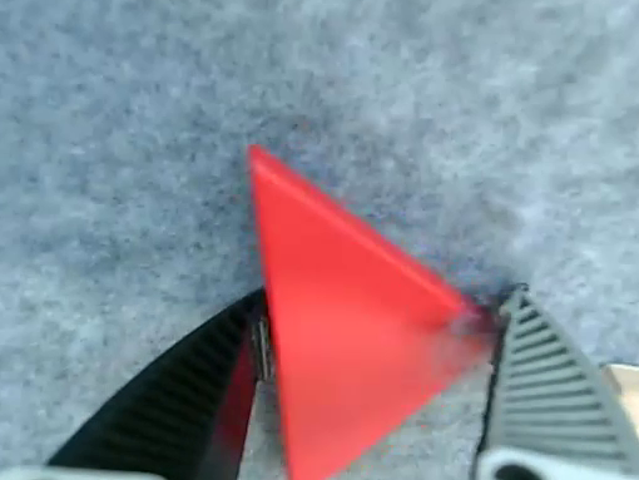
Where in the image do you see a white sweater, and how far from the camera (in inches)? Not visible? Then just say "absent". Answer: absent
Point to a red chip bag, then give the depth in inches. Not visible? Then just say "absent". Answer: absent
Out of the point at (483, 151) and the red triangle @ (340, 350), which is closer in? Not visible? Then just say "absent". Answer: The point at (483, 151)
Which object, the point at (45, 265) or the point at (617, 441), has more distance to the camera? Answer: The point at (45, 265)
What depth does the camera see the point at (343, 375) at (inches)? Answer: 5 in
